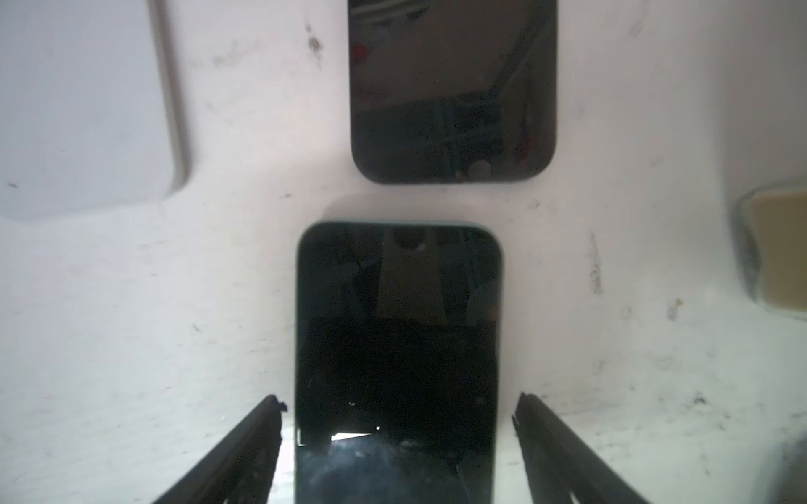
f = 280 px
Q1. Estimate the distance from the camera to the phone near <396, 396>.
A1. 10 cm

